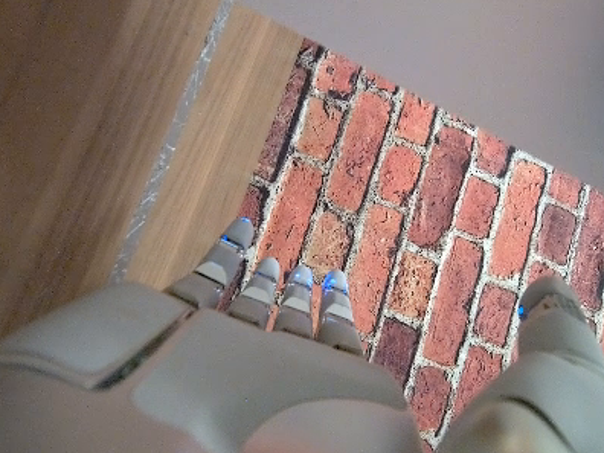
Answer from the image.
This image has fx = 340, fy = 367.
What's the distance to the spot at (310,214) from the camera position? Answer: 50.7 centimetres
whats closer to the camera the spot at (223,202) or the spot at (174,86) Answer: The spot at (174,86)
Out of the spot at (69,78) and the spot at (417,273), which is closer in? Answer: The spot at (69,78)
